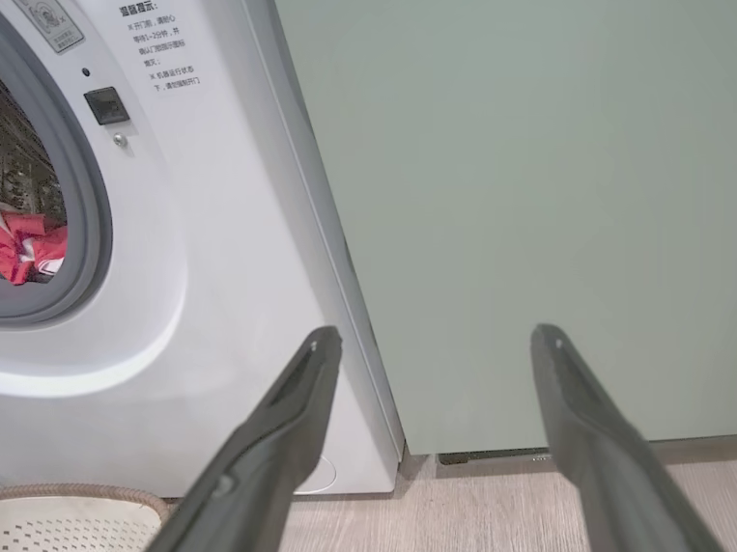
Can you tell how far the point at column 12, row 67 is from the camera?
34.4 cm
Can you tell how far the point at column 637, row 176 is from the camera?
31.2 cm
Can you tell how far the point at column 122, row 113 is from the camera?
35.0 cm
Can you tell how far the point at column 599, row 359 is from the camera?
40.9 cm
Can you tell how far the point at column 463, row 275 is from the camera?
37.8 cm
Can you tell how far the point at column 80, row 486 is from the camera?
52.3 cm
